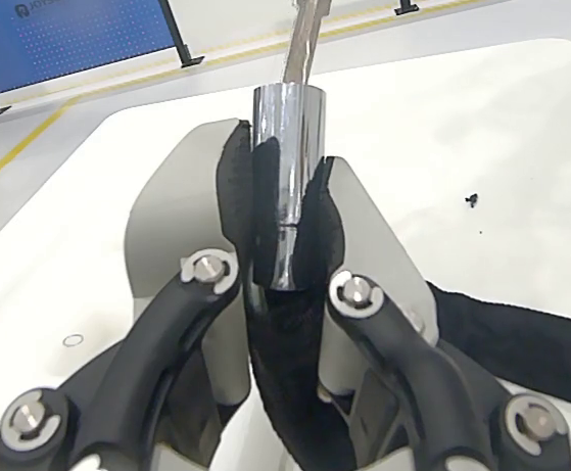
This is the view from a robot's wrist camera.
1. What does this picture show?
A two-fingered gripper holds a shiny metal cylindrical object above a white surface, with a blue panel and a floor marked with yellow lines in the background.
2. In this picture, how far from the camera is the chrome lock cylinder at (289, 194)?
Around 12.0 cm.
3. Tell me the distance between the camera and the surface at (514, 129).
I'd say 40.6 cm.
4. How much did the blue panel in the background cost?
Can't tell from the photo.
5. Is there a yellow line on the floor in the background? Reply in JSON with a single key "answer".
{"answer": "yes"}
